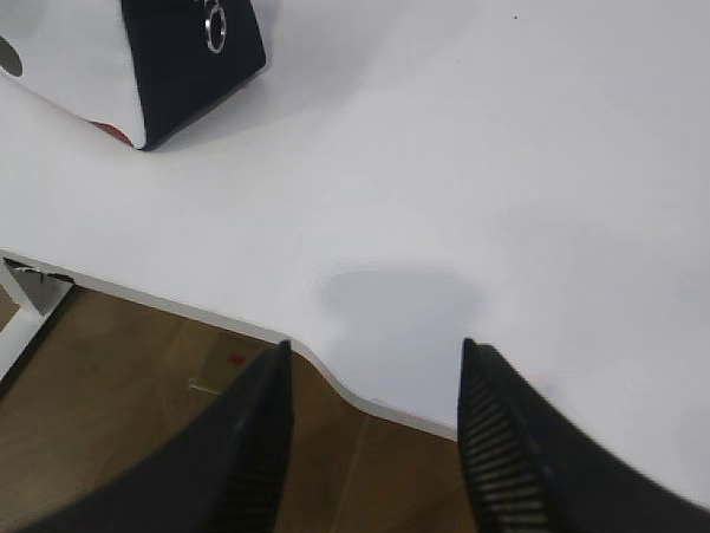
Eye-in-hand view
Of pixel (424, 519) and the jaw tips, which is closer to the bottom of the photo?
pixel (424, 519)
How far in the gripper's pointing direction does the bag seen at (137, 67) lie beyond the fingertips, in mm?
287
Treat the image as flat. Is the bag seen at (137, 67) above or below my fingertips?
above
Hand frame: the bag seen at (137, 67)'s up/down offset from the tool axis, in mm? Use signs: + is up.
+33
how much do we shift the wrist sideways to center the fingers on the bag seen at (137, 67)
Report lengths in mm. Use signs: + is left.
+143
